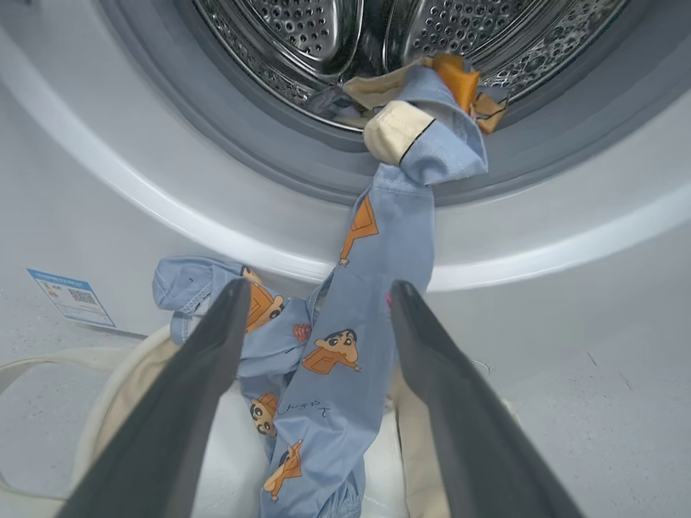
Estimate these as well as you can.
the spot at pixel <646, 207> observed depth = 23.6 centimeters
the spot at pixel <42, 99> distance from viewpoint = 19.7 centimeters
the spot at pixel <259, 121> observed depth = 24.7 centimeters
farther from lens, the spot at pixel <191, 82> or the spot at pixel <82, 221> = the spot at pixel <82, 221>
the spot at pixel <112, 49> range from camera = 18.1 centimeters
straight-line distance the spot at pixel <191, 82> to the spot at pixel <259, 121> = 5.5 centimeters
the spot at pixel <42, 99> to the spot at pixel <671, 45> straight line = 34.9 centimeters
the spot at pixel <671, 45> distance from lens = 16.8 centimeters
